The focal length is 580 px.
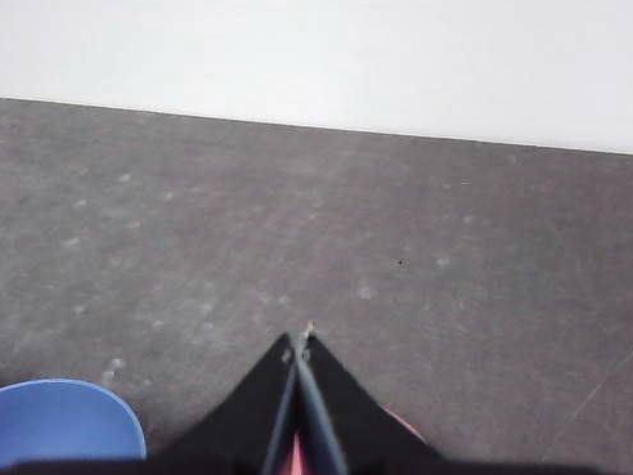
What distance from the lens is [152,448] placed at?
40.2 centimetres

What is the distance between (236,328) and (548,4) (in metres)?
0.51

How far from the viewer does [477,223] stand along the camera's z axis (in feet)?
2.02

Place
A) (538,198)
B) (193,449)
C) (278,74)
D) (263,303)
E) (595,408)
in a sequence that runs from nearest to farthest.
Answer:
(193,449), (595,408), (263,303), (538,198), (278,74)

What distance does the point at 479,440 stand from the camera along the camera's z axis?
0.40 m

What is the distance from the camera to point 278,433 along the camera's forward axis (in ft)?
0.30

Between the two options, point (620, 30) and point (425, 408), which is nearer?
point (425, 408)

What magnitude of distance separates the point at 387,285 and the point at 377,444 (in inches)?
18.05

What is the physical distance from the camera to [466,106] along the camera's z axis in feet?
2.48

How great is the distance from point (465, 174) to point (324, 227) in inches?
7.87

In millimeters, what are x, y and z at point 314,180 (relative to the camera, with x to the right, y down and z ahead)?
(-2, -69, 703)

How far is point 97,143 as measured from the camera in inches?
31.56

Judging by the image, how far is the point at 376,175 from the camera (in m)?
0.71

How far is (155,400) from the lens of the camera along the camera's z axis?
17.10 inches

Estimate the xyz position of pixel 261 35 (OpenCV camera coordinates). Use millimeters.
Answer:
(-74, -272, 779)

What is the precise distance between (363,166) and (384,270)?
0.21 metres

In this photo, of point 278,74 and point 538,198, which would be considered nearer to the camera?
point 538,198

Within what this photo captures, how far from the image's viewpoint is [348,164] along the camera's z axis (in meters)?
0.74

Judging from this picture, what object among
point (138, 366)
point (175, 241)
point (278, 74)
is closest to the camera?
point (138, 366)

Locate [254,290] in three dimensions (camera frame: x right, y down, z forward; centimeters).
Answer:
(-5.8, 4.9, 53.7)

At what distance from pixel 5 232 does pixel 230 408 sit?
623 millimetres

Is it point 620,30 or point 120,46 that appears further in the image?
point 120,46

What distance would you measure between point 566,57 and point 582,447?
0.47 metres
